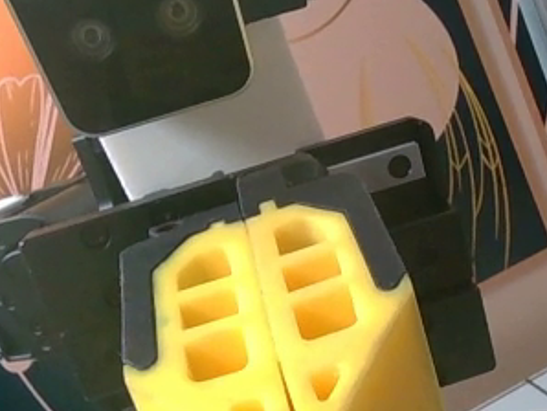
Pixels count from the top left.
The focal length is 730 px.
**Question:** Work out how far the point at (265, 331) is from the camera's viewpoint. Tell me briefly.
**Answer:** It's about 12.0 centimetres away.

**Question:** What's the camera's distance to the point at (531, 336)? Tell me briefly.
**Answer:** Depth: 87.3 centimetres.

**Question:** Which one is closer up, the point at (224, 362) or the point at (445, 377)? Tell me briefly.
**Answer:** The point at (224, 362) is in front.

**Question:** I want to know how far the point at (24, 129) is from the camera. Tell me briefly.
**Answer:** 76.0 centimetres, roughly.

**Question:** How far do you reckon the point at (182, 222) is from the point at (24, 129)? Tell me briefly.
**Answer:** They're about 64.6 centimetres apart.

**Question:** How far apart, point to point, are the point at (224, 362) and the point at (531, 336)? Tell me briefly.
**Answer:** roughly 83.0 centimetres

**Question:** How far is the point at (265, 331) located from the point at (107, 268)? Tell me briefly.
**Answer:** 6.1 centimetres

